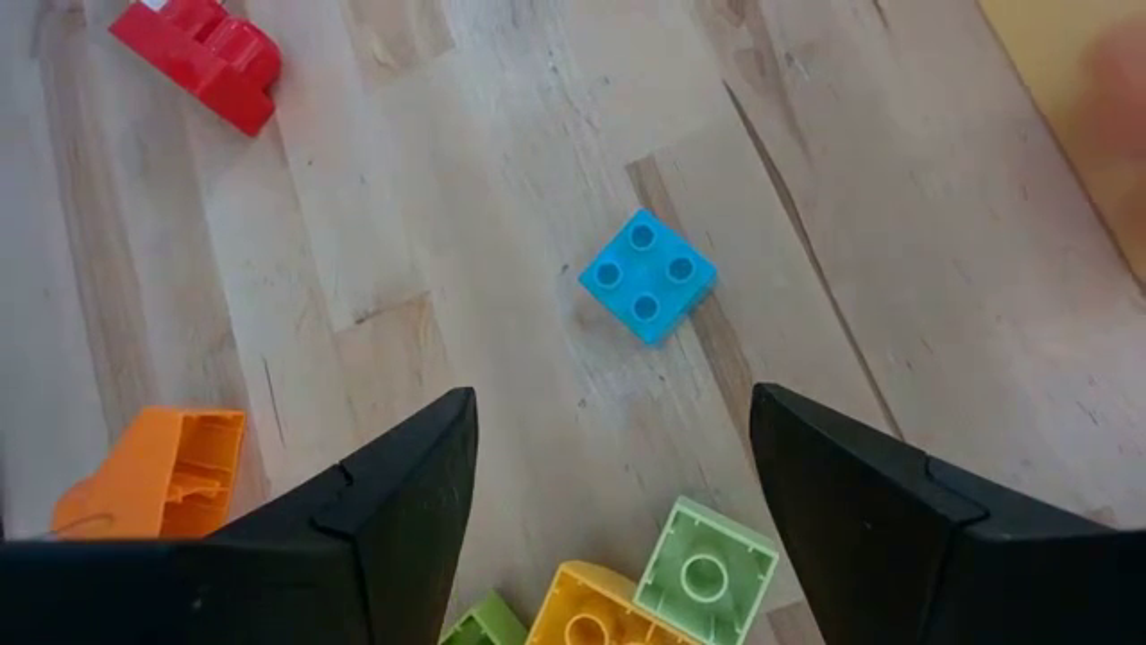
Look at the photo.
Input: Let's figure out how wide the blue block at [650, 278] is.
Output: 3.4 centimetres
